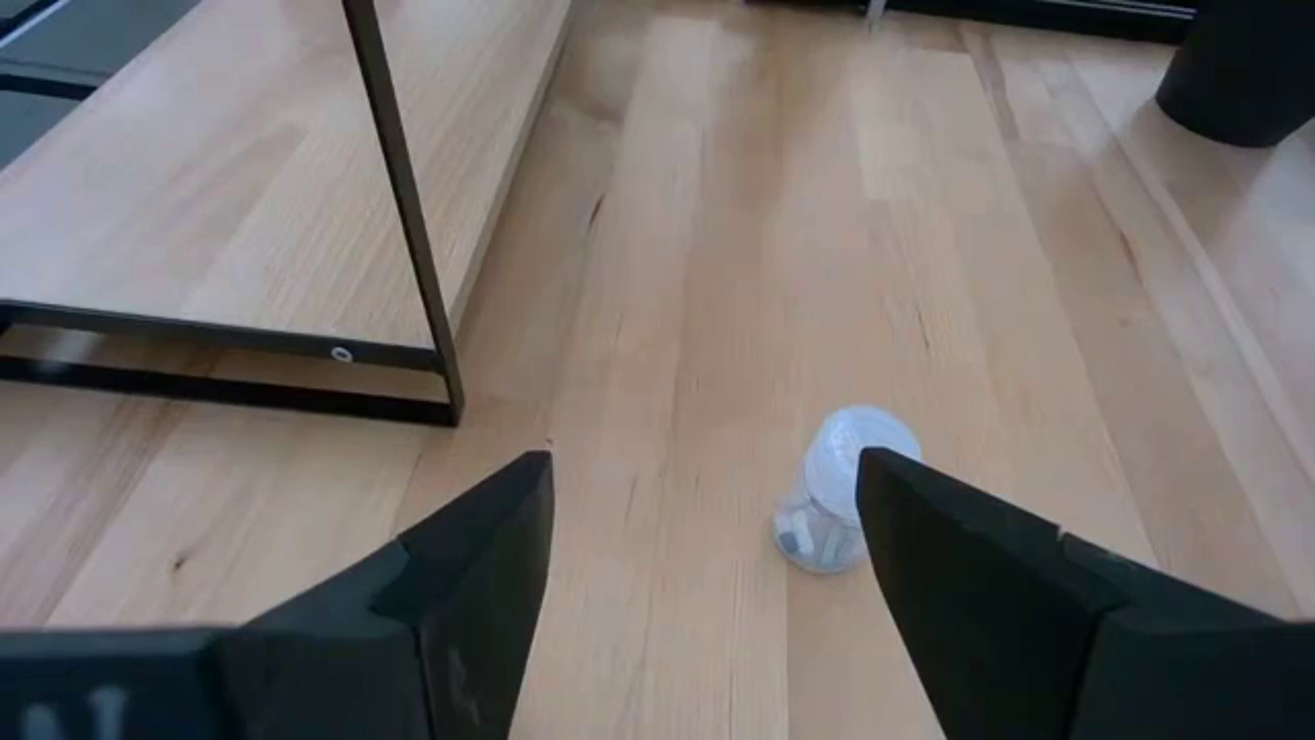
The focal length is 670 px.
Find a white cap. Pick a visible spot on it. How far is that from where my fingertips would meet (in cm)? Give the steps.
Where the fingertips would meet: at (723, 481), depth ~ 10.9 cm
White cap: at (859, 428), depth ~ 20.1 cm
Forward = object depth - fingertip depth = 20.1 - 10.9 = 9.2 cm
Right of the fingertips ~ 5.0 cm
Down from the fingertips ~ 0.0 cm
Distance = sqrt(forward**2 + right**2 + down**2) = sqrt(9.2**2 + 5.0**2 + 0.0**2) = 10.5 cm
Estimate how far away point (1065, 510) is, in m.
0.260
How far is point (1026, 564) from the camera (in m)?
0.068
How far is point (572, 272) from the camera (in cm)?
32.1
